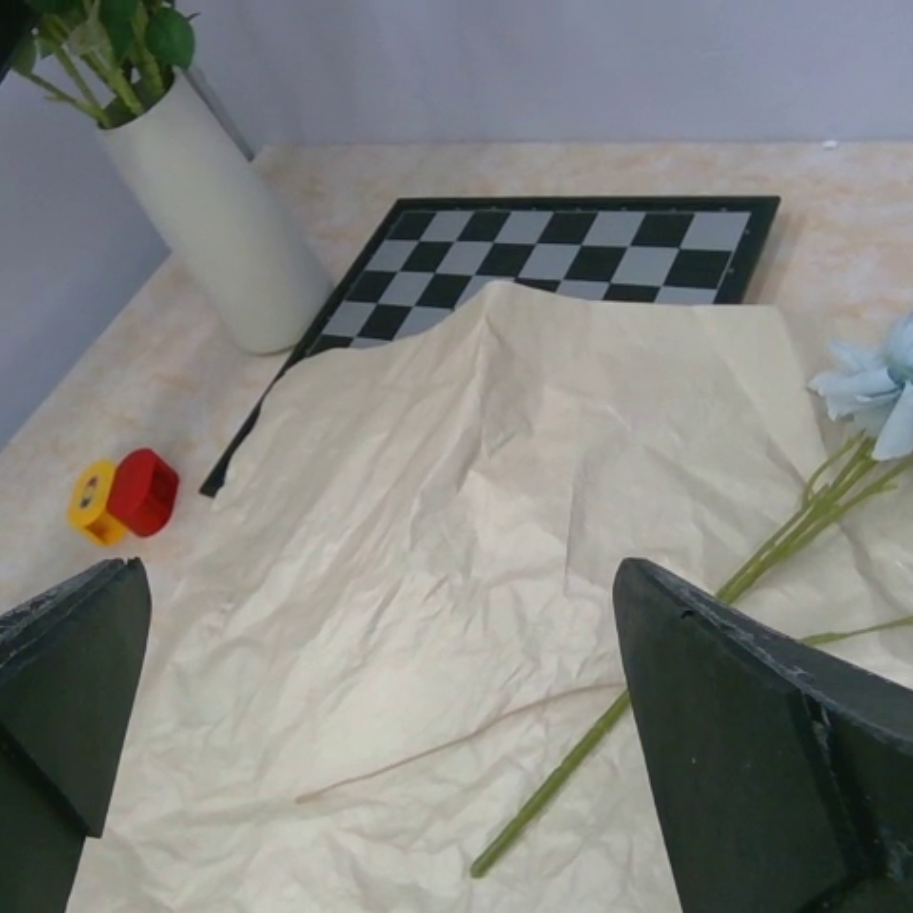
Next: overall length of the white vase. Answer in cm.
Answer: 19.9 cm
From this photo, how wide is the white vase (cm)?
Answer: 8.6 cm
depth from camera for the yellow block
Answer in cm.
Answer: 62.0 cm
